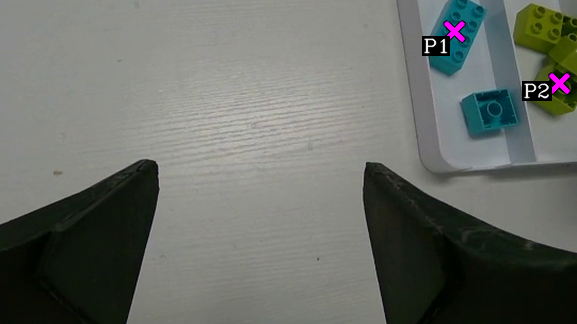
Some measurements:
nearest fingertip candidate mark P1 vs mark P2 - Mark P1
